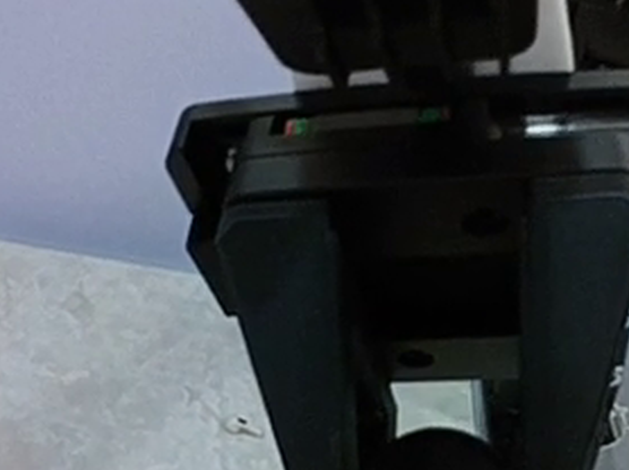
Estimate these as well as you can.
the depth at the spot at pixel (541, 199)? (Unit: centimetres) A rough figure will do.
11 centimetres
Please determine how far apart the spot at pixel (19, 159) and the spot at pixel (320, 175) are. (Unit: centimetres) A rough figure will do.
82 centimetres
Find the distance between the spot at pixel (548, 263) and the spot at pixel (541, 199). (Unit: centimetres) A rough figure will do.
1 centimetre
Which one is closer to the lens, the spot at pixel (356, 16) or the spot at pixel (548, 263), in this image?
The spot at pixel (356, 16)
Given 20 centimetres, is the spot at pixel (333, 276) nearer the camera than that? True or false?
True
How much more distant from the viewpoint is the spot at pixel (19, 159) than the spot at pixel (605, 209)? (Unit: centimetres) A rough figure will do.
76 centimetres
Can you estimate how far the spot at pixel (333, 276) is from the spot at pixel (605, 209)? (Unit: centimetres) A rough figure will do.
4 centimetres
